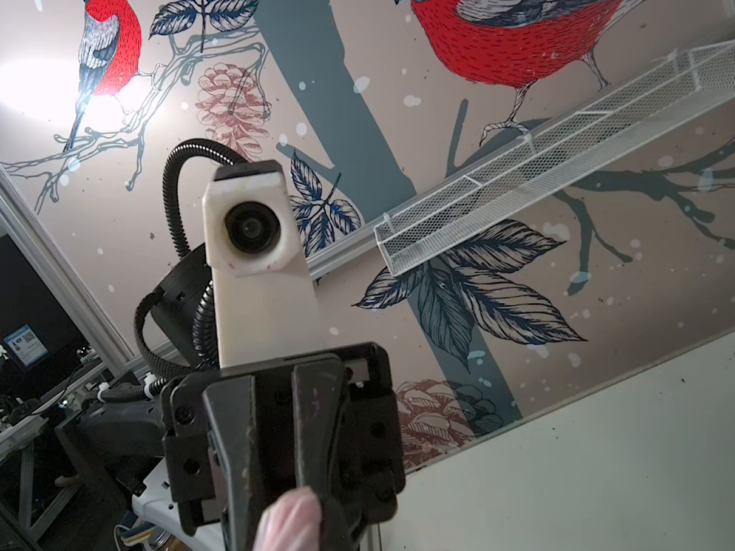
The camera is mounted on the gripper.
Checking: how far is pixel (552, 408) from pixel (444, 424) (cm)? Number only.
18.3
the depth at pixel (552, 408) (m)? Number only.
0.754
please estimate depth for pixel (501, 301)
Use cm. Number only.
70.3
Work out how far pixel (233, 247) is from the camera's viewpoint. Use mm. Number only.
160
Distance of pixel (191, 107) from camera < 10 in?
No
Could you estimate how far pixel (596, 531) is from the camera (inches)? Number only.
19.7
